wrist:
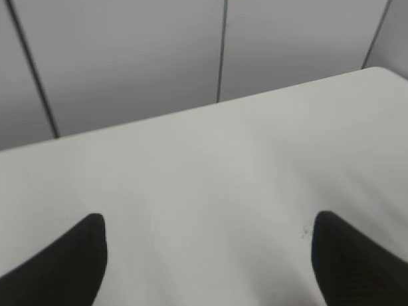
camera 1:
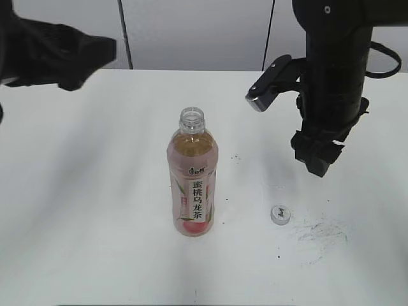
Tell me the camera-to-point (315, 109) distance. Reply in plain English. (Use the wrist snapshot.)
Its depth is about 58.4 cm.
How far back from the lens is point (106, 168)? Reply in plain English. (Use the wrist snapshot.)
I'd estimate 47.1 cm.
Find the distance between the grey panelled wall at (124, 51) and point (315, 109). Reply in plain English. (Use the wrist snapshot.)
About 34.8 cm apart.
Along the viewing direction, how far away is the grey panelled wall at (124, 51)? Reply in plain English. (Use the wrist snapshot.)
54.4 cm.
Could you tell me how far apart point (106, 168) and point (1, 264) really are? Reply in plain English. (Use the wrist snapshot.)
Looks like 16.7 cm.
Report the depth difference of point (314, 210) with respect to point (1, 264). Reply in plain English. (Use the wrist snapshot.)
6.2 cm, approximately.
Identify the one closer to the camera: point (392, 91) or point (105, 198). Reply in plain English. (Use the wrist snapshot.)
Point (105, 198), I think.
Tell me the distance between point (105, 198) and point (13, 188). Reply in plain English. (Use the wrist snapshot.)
I'd say 12.6 cm.
